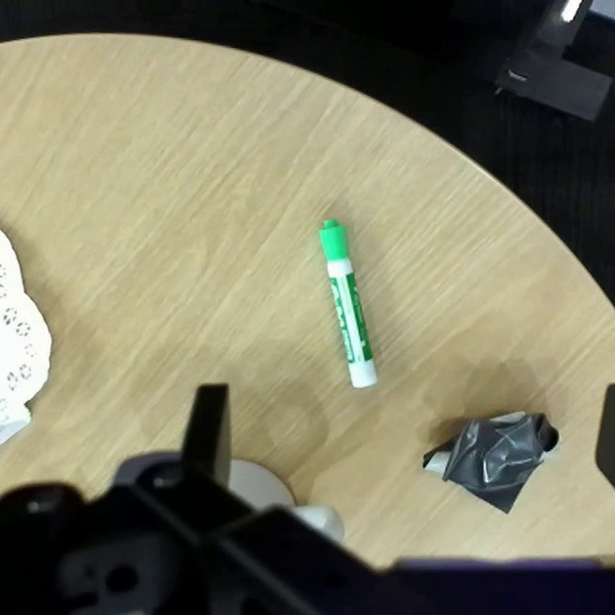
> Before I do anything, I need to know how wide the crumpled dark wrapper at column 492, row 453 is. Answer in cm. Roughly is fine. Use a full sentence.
The crumpled dark wrapper at column 492, row 453 has a width of 6 cm.
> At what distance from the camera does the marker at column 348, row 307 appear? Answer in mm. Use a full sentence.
From where the picture was taken, the marker at column 348, row 307 is about 471 mm away.
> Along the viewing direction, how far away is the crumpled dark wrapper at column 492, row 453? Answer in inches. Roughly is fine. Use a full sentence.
Measured from the camera, the crumpled dark wrapper at column 492, row 453 is 19 in away.
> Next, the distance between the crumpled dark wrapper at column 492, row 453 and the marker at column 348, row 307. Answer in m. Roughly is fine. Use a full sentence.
The crumpled dark wrapper at column 492, row 453 and the marker at column 348, row 307 sit about 0.15 m from each other.
